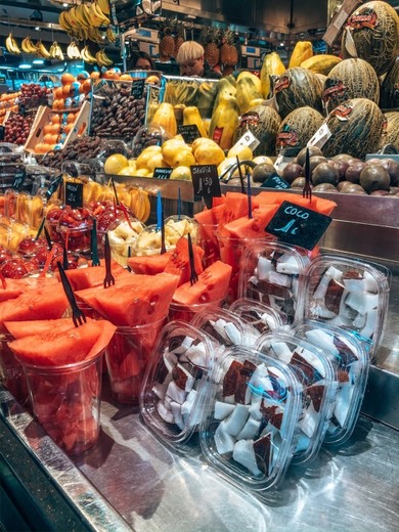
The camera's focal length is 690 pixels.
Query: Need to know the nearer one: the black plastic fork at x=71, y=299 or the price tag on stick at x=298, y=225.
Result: the black plastic fork
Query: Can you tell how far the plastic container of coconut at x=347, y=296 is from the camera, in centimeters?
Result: 93.1 centimeters
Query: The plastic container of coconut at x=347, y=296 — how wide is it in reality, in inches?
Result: 5.1 inches
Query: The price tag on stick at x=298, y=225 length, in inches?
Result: 3.2 inches
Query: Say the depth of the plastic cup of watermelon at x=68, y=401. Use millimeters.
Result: 838 millimeters
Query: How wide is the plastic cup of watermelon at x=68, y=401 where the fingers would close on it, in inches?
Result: 3.4 inches
